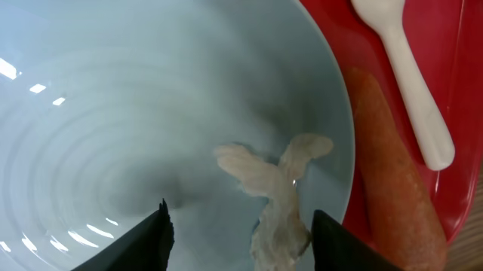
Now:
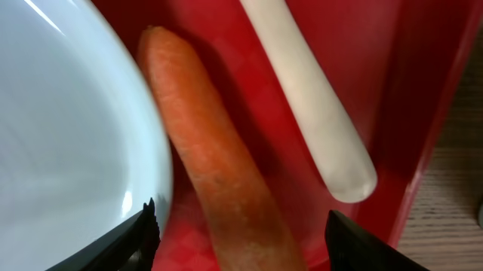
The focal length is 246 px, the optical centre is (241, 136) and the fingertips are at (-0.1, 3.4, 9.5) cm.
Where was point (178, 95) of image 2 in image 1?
[380, 108]
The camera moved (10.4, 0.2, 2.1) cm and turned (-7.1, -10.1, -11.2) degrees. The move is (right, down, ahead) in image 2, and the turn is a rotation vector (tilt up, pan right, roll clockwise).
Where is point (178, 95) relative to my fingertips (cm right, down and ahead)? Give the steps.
In image 1: (380, 108)
Lens distortion: small
Without the rotation = (380, 108) rotated by (7.1, 10.1, 11.2) degrees = (454, 107)
Shift in x = 454 - 178 = 276 px
Pixels from centre = 454 - 241 = 213 px
Depth = (focal length × move right - pixels from centre × move ahead) / shift = (246 × 10.4 - 213 × 2.1) / 276 = (2558.4 - 447.3) / 276 = 2111.1 / 276 = 7.6 cm
Right of the camera = (x - centre x) × depth / focal length = (178 - 241) × 7.6 / 246 = -1.9 cm
Down from the camera = (y - centre y) × depth / focal length = (95 - 136) × 7.6 / 246 = -1.3 cm
From the fingertips = (right, down, depth) - fingertips = (-1.9, -1.3, 7.6) - (-0.1, 3.4, 9.5) = (-1.8, -4.7, -1.9) cm
Between the fingers? no
